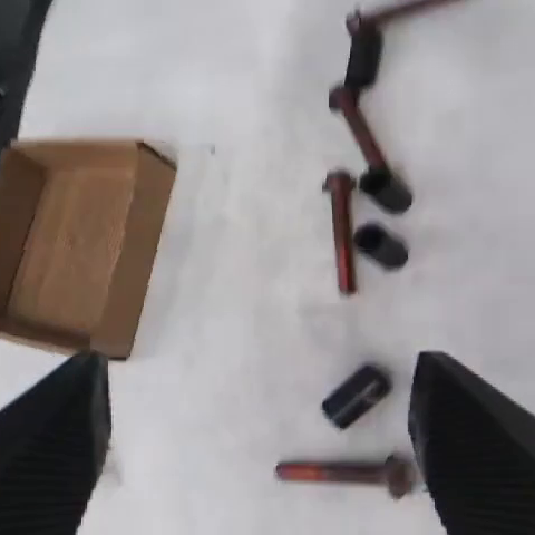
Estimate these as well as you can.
For the log: distance between the bolt @ (339, 474) and the loose sleeve @ (353, 395)? Measure in m. Roughly is fine. Digits only. 0.04
Estimate the distance from the camera to the loose sleeve. Measure in m. Roughly is fine. Digits only. 0.27
Can u tell how long the loose sleeve is
Measure in m. Roughly is fine. Digits only. 0.04
Does the width of the loose sleeve exceed 0.03m? Answer yes or no. No
